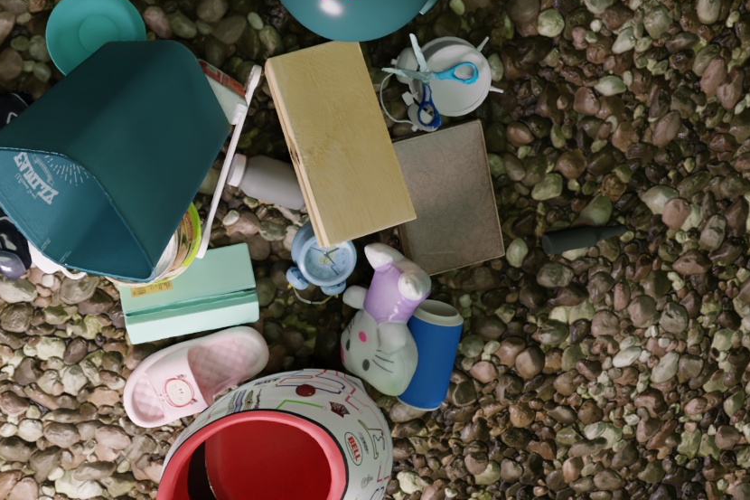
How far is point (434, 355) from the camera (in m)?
1.172
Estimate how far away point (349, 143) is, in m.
1.017
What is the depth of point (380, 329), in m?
1.115
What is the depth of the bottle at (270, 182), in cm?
112.0
